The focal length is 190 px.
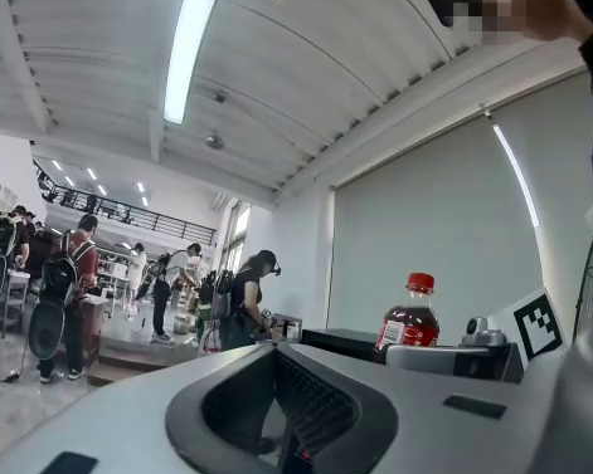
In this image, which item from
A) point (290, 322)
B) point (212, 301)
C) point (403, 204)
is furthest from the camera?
point (290, 322)

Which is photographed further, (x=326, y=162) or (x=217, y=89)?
(x=326, y=162)

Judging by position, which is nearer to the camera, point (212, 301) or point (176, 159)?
point (212, 301)

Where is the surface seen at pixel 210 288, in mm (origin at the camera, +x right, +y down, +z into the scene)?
(-648, 394, 1320)

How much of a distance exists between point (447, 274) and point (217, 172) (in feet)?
9.05

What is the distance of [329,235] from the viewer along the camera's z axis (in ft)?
6.73

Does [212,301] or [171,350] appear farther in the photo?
[171,350]

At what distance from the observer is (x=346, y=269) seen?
1.79m

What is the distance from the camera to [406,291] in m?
1.28

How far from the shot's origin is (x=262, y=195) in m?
2.85

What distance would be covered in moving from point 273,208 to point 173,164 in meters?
1.59

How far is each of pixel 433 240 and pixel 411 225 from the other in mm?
218

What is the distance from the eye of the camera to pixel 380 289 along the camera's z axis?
56.96 inches

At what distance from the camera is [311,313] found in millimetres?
1737

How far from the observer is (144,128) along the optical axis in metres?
1.68

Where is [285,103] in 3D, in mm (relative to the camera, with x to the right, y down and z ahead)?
(-74, -1222, 1557)

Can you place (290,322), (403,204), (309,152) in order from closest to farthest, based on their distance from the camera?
(403,204)
(290,322)
(309,152)

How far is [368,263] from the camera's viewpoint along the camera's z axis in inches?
63.57

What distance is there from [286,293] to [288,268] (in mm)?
298

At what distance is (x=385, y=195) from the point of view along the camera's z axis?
1634 millimetres

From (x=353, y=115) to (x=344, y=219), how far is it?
1.02 m

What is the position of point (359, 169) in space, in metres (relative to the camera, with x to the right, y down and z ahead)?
(0.637, -0.681, 1.852)

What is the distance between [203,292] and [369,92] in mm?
2137
